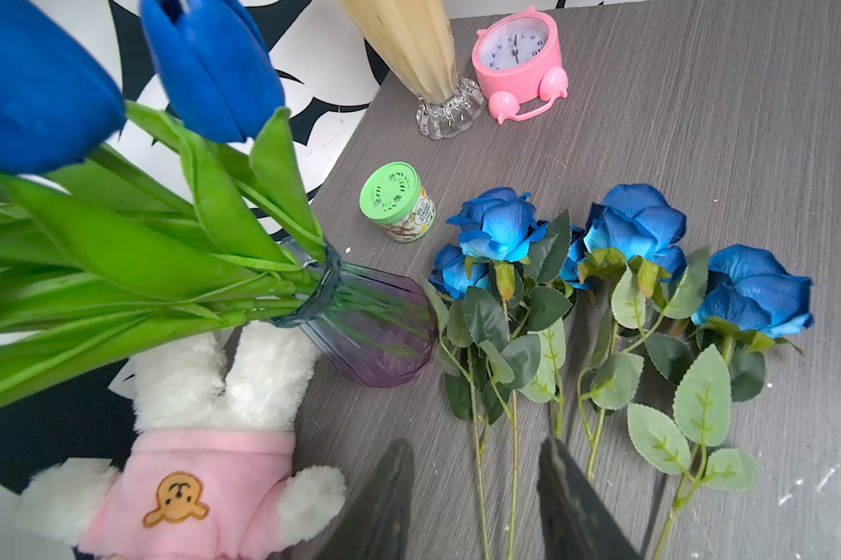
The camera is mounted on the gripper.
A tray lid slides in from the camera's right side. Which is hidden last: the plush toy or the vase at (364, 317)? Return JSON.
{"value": "the plush toy"}
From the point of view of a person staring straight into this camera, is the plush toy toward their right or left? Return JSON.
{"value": "right"}
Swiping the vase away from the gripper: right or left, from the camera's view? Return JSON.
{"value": "left"}
